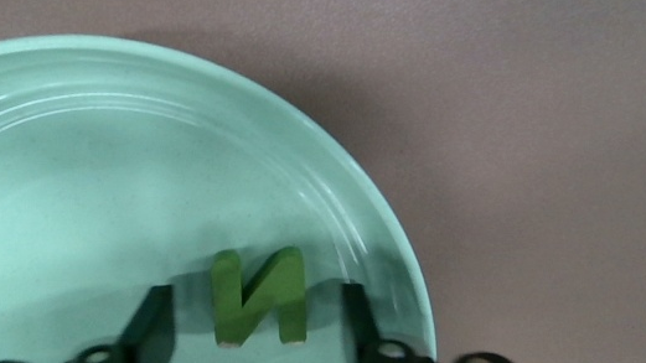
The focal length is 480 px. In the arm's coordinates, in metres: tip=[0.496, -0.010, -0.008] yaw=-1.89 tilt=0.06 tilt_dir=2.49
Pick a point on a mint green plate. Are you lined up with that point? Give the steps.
Mint green plate: pixel (71, 172)
Going straight down, the gripper lands at: (256, 306)
Gap right in the image: about -0.056 m
Gap up in the image: about 0.050 m
Image right, in the arm's axes = (cos(yaw), sin(yaw)) = (cos(-1.89), sin(-1.89)) = (-0.314, -0.949)
Image up, in the arm's axes = (-sin(yaw), cos(yaw)) = (0.949, -0.314)
Move = gap right * image right + gap up * image up = -0.056 * (-0.314, -0.949) + 0.050 * (0.949, -0.314) = (0.065, 0.037) m
New position = tip + move = (0.496, -0.010) + (0.065, 0.037) = (0.561, 0.027) m
Length of the move = sqrt(0.065^2 + 0.037^2) = 0.075 m
Lined up (within 0.02 m)? 0.075 >= 0.02, so no
